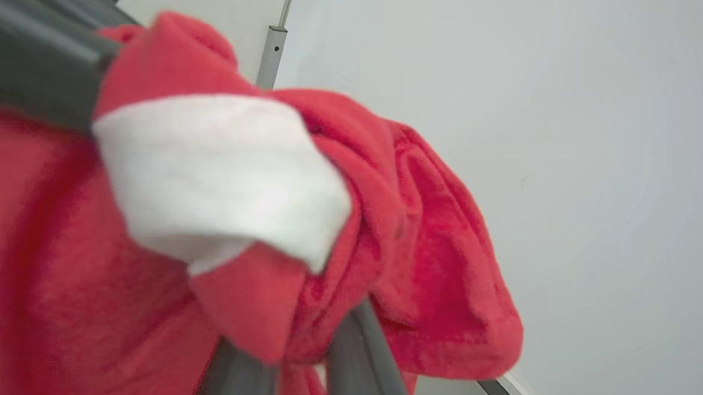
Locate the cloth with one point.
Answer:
(19,278)

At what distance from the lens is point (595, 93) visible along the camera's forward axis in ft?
1.51

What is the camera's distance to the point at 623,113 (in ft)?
1.47

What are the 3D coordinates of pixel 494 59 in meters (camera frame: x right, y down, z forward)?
(0.195, -0.191, 0.527)

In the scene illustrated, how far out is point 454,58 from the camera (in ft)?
1.83

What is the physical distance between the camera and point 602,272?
475 millimetres

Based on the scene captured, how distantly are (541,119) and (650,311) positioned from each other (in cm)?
26.3

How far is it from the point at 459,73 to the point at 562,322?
1.219ft

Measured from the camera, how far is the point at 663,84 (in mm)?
420

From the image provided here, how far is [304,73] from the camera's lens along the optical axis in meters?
0.84

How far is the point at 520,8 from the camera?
0.50 meters

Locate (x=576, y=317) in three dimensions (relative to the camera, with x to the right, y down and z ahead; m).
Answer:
(0.289, 0.156, 0.494)

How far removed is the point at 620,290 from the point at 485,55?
13.68 inches

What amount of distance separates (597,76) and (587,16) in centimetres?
7.2

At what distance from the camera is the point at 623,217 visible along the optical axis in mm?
459

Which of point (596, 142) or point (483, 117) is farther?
point (483, 117)

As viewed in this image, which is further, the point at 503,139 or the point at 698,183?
the point at 503,139
